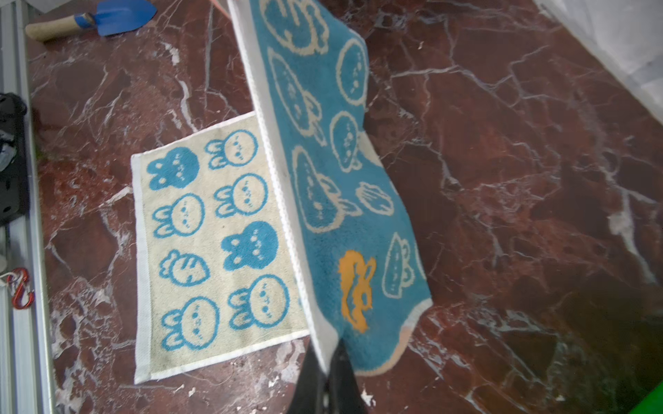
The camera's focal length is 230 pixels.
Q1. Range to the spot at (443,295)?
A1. ~23.2 cm

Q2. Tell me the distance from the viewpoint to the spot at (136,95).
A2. ~34.3 cm

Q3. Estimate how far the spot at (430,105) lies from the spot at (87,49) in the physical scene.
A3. ~53.7 cm

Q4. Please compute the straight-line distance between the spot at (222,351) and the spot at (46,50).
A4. ~55.0 cm

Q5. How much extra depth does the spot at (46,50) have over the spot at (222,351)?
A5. ~14.8 cm

